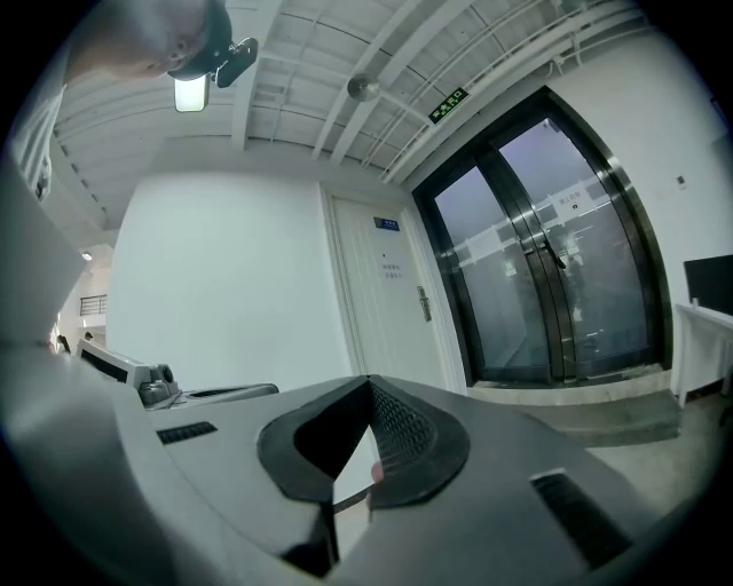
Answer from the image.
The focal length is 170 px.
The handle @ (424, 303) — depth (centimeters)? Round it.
Somewhere near 156 centimeters.

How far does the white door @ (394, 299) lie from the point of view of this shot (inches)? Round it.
Roughly 55 inches from the viewpoint.

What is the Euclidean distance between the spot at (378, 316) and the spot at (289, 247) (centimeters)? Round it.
About 77 centimeters apart.

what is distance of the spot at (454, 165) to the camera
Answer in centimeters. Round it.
The camera is 149 centimeters from the spot at (454, 165).

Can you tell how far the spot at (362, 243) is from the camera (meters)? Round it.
Around 1.36 meters.

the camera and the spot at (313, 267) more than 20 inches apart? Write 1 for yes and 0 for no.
1

